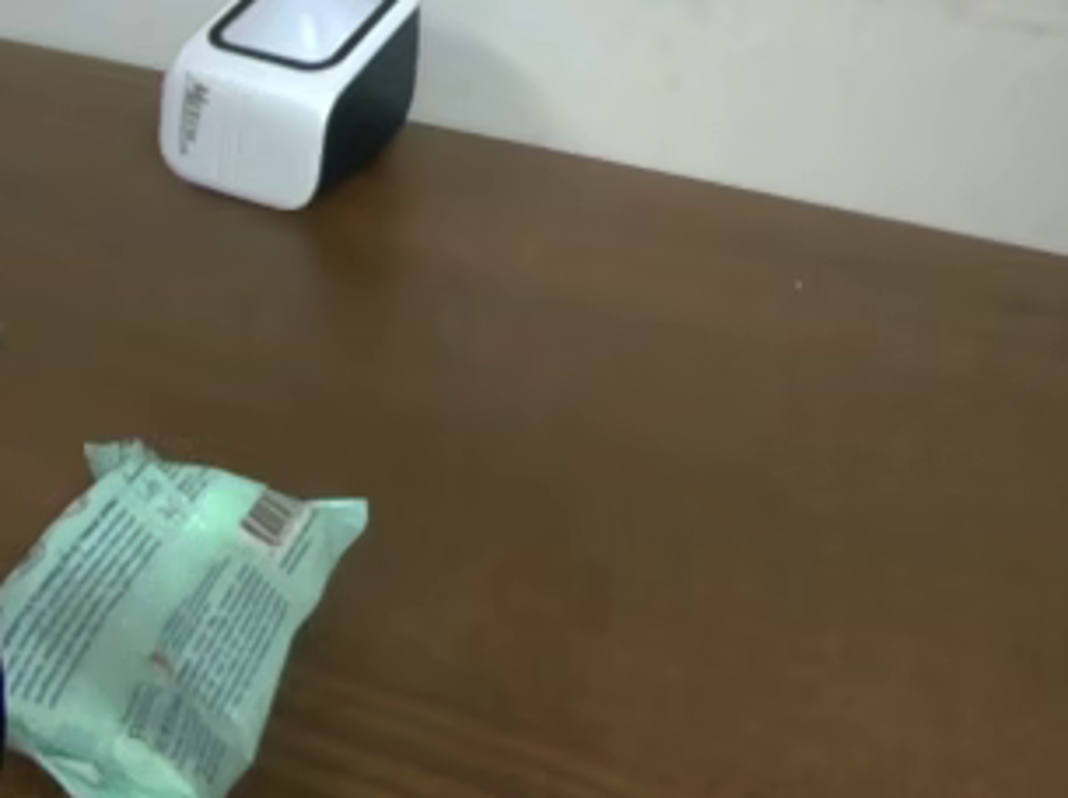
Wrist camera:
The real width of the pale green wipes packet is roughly 0.07 metres.
